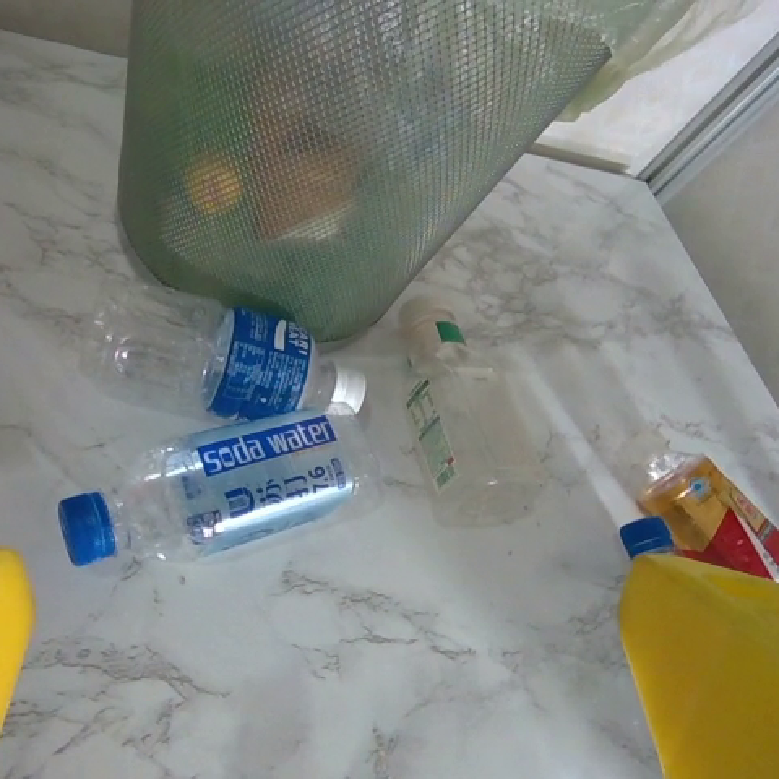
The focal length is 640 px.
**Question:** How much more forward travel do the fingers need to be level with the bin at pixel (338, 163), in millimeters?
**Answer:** That'd be 243 mm.

